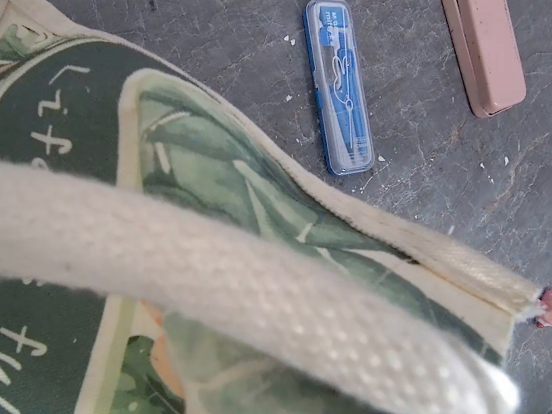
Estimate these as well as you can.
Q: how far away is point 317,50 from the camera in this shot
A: Somewhere near 38.6 centimetres.
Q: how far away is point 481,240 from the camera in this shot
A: Somewhere near 49.6 centimetres.
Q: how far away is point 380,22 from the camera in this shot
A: Somewhere near 44.4 centimetres.
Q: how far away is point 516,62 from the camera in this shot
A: Somewhere near 50.5 centimetres.
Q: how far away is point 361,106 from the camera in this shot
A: Somewhere near 40.0 centimetres.
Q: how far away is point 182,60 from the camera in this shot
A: Somewhere near 33.1 centimetres.
